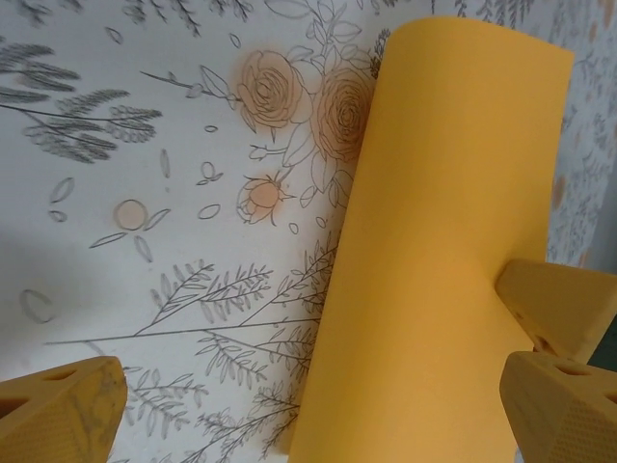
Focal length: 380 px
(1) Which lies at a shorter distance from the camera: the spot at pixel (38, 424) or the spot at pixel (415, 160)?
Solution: It's the spot at pixel (38, 424).
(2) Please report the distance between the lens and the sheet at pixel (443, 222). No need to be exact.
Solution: The depth is 6 in.
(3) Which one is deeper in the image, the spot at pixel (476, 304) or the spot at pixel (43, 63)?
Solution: The spot at pixel (476, 304) is further.
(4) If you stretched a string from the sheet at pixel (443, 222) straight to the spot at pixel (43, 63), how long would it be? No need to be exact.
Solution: Approximately 5 in.
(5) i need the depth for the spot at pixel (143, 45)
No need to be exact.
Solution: Its depth is about 4 in.
